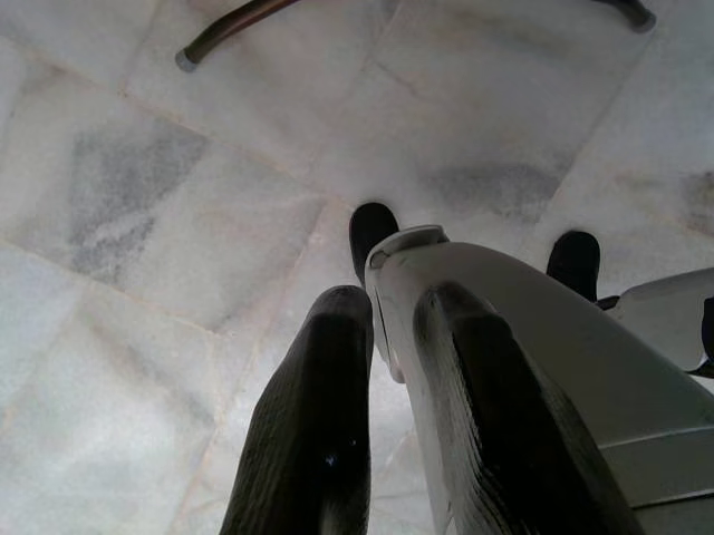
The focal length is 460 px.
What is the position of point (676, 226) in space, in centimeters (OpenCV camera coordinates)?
(45.6, -5.5, 64.9)

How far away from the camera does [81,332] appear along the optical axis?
0.637 metres

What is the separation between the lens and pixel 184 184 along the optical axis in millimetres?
620

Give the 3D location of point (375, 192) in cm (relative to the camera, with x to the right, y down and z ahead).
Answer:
(2.0, -10.1, 62.9)

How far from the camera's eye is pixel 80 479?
0.658m

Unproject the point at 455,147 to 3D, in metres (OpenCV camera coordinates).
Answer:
(0.131, -0.163, 0.626)

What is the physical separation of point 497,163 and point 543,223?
0.110 m

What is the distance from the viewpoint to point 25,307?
0.633 m

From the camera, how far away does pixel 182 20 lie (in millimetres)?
594

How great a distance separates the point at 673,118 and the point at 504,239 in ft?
0.942

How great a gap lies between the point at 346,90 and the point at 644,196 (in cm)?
44.7

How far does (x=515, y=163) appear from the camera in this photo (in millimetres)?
631

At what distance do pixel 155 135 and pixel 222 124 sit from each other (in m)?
0.093

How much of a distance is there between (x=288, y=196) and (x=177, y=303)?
0.218 meters

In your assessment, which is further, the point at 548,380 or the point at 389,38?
the point at 389,38

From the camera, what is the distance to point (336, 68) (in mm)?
607

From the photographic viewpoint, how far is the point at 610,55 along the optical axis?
2.022ft

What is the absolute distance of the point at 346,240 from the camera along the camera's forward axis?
635mm

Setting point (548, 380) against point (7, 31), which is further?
point (7, 31)

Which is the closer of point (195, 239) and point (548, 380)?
point (548, 380)

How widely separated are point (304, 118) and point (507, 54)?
29.0 cm
